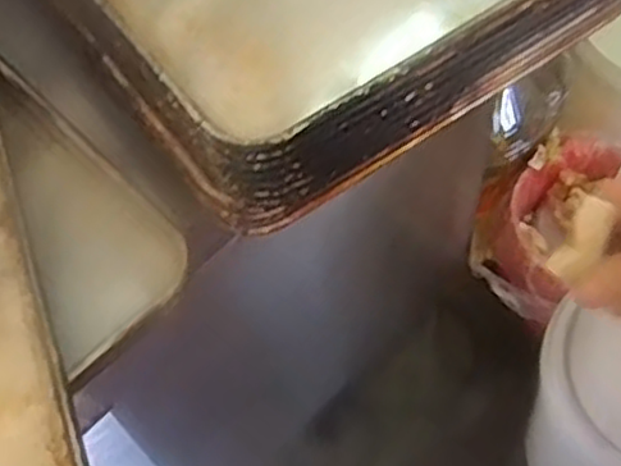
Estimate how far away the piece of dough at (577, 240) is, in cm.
43.0
